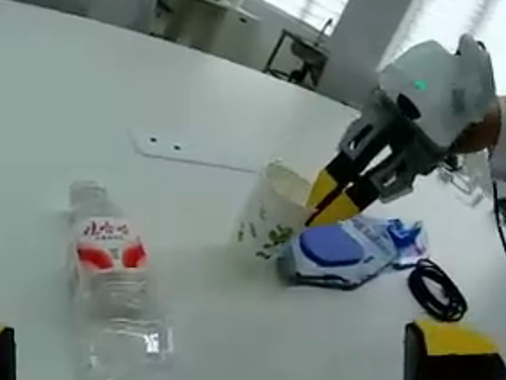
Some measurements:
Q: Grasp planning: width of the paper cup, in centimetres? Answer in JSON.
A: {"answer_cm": 5.6}
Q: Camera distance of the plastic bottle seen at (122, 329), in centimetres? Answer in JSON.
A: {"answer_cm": 19.9}
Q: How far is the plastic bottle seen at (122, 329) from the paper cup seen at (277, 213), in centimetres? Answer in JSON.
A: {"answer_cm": 17.4}
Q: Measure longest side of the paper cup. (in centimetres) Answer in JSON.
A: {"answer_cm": 9.0}
